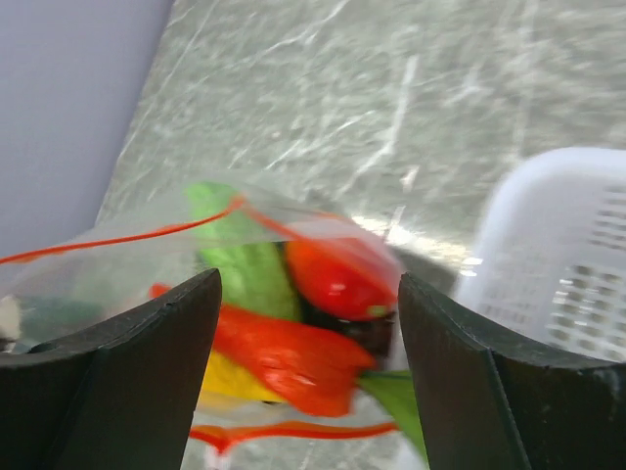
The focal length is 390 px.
**Question:** What distance is the surface at [532, 437] from the camera at?
**Answer:** Roughly 0.058 m.

**Question:** Tell me which of the surface at [200, 278] and the surface at [30, 274] sits nearer to the lens.
**Answer:** It's the surface at [200, 278].

**Question:** closest to cam between the surface at [585, 110] and the surface at [64, 392]?
**Answer:** The surface at [64, 392], I think.

**Question:** Which one is closer up, the surface at [510, 165] or the surface at [105, 146]?
**Answer:** Closer: the surface at [510, 165]

